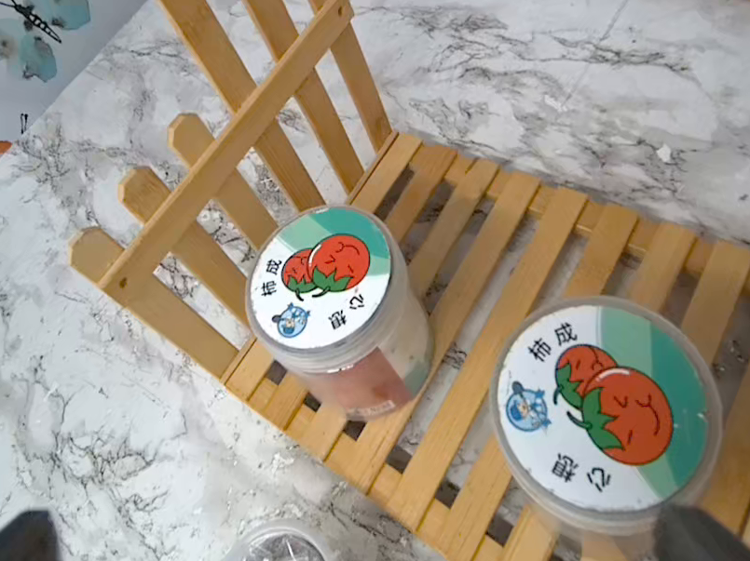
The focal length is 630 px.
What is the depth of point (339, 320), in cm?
30.1
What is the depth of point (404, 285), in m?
0.32
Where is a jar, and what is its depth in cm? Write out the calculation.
Location: (334, 313)
Edges: (296, 217), (376, 416)
Size in the image = sqrt((376 - 296)**2 + (416 - 217)**2) = 214 px
True size ~ 11.1 cm
Depth = focal length * true size / size in the image = 630 * 11.1 / 214 = 32.7 cm
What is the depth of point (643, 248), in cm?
36.6
